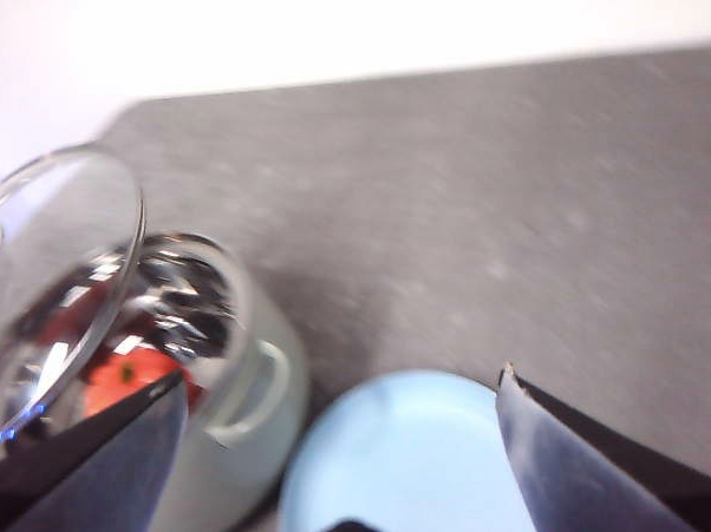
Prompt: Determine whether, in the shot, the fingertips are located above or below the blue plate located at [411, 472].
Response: above

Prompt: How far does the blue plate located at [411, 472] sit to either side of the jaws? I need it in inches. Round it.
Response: right: 2 inches

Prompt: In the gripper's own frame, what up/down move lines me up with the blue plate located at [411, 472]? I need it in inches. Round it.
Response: down: 8 inches

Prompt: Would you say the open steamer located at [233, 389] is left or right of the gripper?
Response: left

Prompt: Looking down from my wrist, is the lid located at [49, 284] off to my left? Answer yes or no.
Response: yes

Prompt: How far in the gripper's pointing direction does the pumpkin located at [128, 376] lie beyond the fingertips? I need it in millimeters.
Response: 246 millimeters

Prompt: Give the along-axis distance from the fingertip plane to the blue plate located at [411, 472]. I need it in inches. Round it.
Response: 8 inches

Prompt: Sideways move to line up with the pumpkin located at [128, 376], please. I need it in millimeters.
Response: left: 166 millimeters

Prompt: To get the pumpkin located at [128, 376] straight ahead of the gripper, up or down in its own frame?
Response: down

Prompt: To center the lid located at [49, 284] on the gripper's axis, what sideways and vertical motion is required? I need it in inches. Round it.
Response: left: 10 inches; down: 4 inches

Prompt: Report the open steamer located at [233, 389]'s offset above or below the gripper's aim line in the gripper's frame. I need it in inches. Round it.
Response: down: 5 inches

